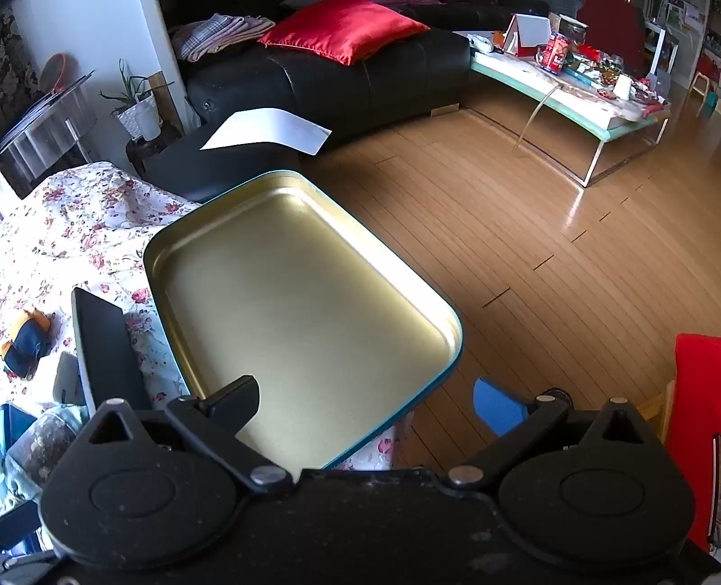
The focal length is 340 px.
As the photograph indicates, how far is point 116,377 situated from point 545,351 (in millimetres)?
688

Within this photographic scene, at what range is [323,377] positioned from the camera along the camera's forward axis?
248mm

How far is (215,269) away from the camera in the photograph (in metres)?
0.307

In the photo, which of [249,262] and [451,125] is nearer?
[249,262]

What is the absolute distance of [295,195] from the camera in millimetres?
357

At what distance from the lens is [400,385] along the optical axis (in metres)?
0.241

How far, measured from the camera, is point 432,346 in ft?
0.836

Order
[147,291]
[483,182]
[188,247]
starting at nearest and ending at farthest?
[147,291] → [188,247] → [483,182]

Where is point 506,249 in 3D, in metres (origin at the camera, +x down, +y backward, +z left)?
(-0.113, -0.756, -0.333)

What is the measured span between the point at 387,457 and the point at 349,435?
0.038m

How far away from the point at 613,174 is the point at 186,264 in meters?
1.322

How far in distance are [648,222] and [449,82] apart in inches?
33.28

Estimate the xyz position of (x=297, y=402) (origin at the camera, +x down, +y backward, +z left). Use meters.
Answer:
(0.078, -0.237, 0.052)

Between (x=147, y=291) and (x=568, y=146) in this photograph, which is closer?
(x=147, y=291)

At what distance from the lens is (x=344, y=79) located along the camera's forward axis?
792 mm

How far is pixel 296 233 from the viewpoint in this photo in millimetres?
330

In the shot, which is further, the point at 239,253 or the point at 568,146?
the point at 568,146

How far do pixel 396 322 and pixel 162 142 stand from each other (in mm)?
959

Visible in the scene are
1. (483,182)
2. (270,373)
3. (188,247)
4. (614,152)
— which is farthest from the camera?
(614,152)

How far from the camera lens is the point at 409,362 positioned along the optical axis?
251 millimetres

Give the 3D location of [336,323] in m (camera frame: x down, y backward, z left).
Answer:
(0.022, -0.273, 0.025)

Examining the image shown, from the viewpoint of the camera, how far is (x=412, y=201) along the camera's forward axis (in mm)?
856

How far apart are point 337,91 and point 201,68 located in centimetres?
48.6
